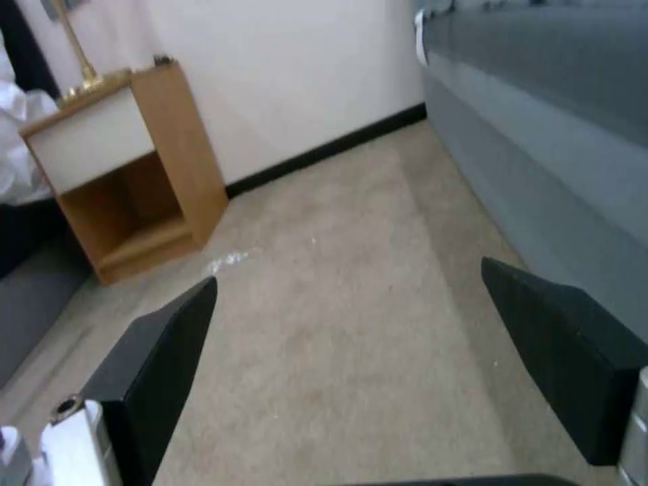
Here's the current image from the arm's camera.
Check which of the surface at column 221, row 189 and the surface at column 241, row 314 is farther from the camera. Format: JSON
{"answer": "surface at column 221, row 189"}
What is the distance between the camera and the surface at column 584, row 389? (in centimeters) Format: JSON
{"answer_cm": 8.0}
the camera and the surface at column 164, row 207 more than 200 centimeters apart? Format: JSON
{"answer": false}
